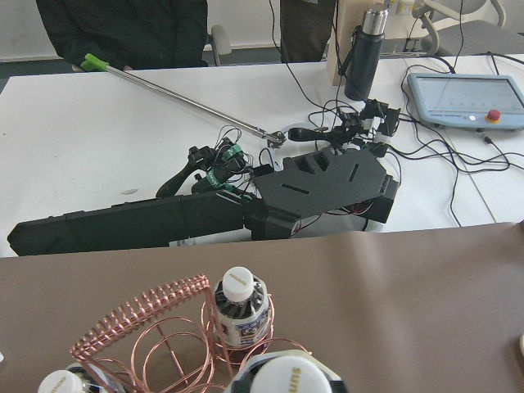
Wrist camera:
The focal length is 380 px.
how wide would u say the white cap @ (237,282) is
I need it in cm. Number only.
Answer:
3.0
